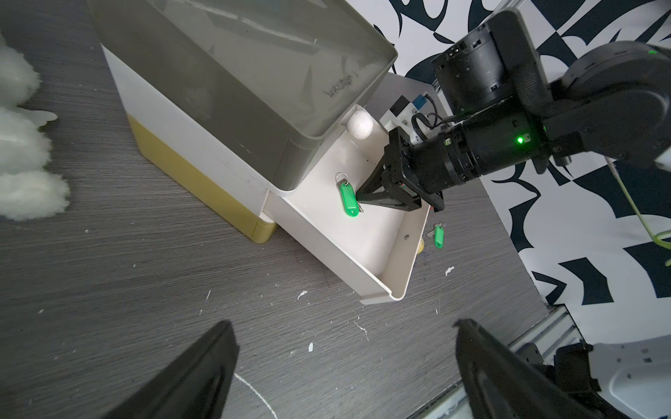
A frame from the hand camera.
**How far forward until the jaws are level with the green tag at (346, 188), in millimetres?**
About 235 mm

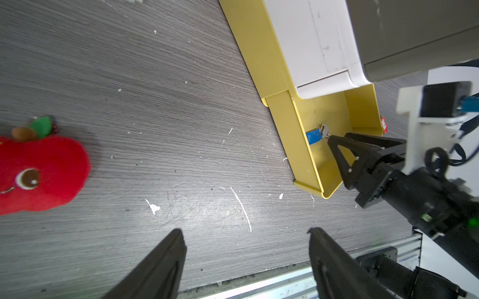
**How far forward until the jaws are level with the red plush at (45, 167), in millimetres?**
About 44 mm

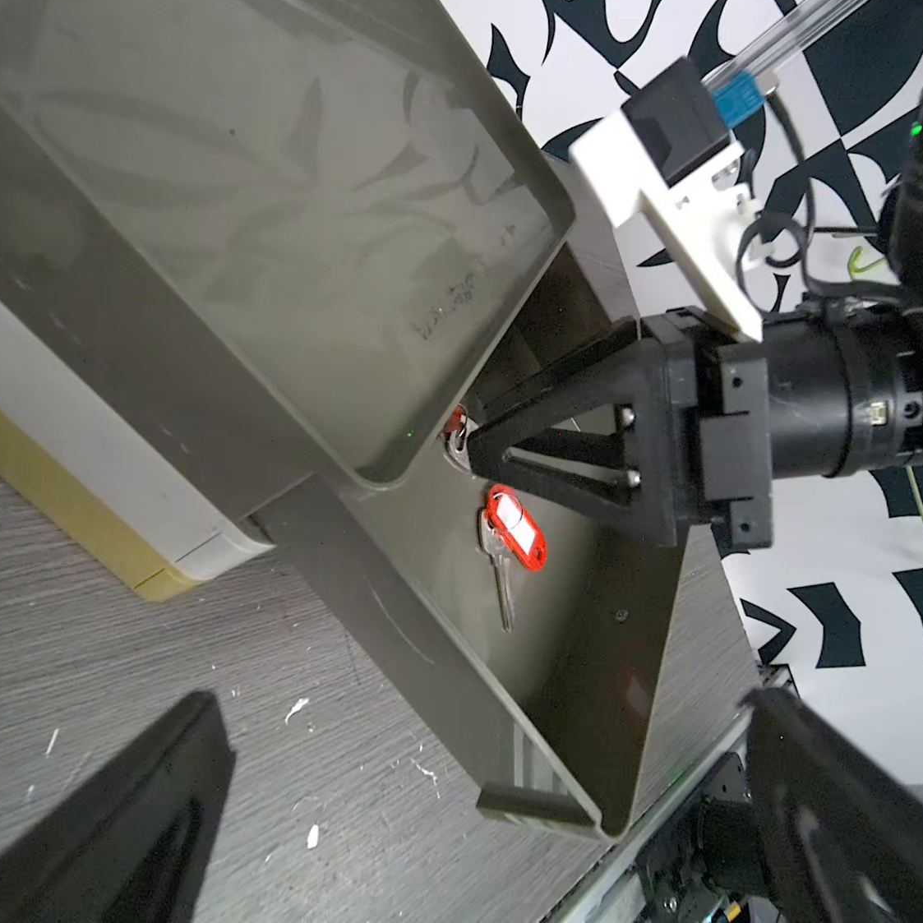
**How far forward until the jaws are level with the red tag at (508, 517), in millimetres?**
About 155 mm

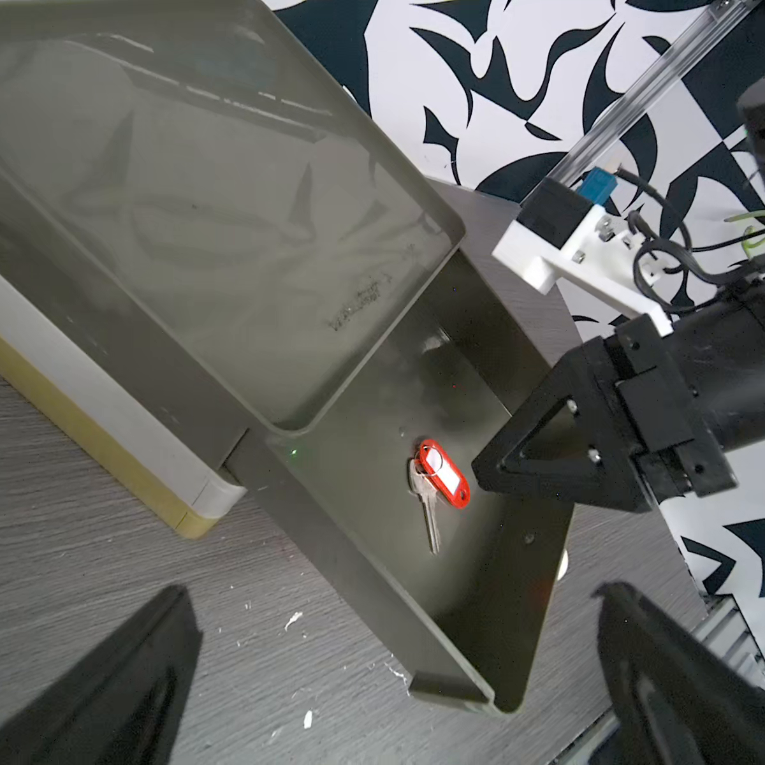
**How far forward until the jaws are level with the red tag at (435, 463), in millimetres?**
About 154 mm

